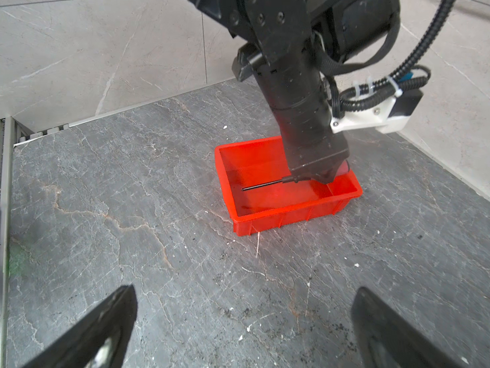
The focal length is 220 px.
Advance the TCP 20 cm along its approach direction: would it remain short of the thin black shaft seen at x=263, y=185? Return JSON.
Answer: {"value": true}
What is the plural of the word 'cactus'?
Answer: Cacti or cactuses
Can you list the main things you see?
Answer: Red bin, thin dark rod, black robot arm, cables, grey stone-look surface, pale walls
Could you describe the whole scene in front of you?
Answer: A red rectangular bin sits on a dark grey, veined surface bordered by pale marbled walls. A black robot arm with cables and a white part comes down from above into the bin, where a thin dark rod lies. Two blurry dark fingers, probably from your own gripper, show at the bottom edge.
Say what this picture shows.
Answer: A black robot arm reaches down into a red plastic bin that has a thin dark rod in it, on a grey stone-look surface.
